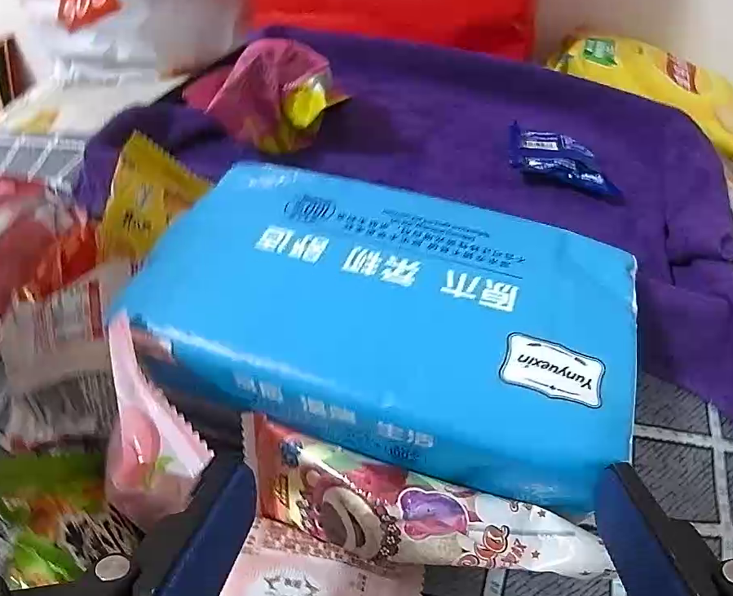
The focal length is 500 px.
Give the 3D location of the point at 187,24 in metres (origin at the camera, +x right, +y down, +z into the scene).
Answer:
(-0.162, -0.240, 0.377)

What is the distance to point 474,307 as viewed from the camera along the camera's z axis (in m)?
0.133

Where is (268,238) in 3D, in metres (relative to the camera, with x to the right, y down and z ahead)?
(-0.030, -0.019, 0.154)

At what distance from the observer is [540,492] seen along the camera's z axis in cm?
11.5

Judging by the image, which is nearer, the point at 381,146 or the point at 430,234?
the point at 430,234

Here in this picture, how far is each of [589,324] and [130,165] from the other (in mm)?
170

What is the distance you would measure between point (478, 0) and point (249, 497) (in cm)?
34.0

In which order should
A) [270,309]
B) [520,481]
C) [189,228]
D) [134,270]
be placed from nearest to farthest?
[520,481], [270,309], [189,228], [134,270]

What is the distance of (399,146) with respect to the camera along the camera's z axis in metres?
0.291

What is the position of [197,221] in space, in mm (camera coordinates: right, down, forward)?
(-58, -26, 164)

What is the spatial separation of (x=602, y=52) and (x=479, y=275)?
29.4 cm

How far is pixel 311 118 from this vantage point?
258 mm

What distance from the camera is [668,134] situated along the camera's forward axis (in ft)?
0.908

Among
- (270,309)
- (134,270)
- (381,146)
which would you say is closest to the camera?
(270,309)

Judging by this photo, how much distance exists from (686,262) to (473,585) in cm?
16.7

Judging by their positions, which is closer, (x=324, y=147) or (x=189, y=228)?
(x=189, y=228)

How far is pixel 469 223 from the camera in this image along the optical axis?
6.13 inches

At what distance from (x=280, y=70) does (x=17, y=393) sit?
207 mm

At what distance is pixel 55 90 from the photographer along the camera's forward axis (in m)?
0.424

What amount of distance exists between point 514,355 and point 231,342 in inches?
2.94

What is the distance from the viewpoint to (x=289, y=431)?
139mm

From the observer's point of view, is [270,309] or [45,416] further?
[45,416]

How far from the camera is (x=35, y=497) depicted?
104mm
